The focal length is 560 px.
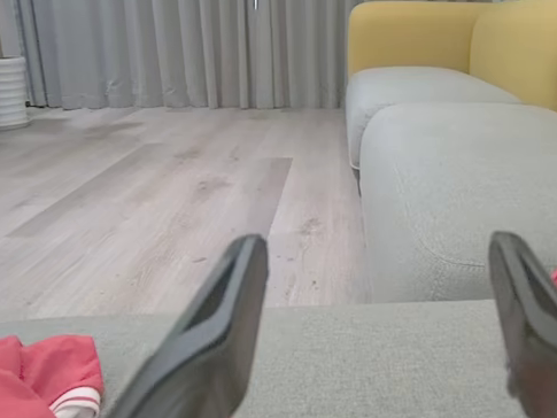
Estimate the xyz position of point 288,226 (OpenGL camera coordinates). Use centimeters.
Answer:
(3.3, -5.2, -164.6)

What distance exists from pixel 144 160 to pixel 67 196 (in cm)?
49.2

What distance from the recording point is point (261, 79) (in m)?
3.666

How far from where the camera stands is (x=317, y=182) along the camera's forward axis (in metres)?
2.072

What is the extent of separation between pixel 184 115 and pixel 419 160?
269.1cm

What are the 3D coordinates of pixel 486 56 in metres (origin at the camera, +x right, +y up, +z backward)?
(0.909, 0.672, -2.358)

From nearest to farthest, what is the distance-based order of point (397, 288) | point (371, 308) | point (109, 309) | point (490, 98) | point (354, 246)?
point (371, 308) < point (397, 288) < point (109, 309) < point (354, 246) < point (490, 98)

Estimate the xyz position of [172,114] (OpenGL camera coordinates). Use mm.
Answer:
(-613, 564, -3490)

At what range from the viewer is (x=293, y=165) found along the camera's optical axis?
7.582 feet

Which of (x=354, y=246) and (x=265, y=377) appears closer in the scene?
(x=265, y=377)

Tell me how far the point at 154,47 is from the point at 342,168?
1.945m

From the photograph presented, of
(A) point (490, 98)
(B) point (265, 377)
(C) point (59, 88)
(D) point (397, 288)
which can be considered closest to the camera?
(B) point (265, 377)

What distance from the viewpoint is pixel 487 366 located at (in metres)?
0.339

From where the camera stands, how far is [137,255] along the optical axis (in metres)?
1.507

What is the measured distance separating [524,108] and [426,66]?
1.327 meters

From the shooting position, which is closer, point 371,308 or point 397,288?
point 371,308

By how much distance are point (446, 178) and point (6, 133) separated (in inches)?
109.85

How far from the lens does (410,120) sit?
4.282ft

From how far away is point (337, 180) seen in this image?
2.091 m

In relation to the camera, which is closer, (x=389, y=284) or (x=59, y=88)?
(x=389, y=284)

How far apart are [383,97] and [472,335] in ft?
5.073

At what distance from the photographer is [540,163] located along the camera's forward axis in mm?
844

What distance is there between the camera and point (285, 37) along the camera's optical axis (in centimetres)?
358.1
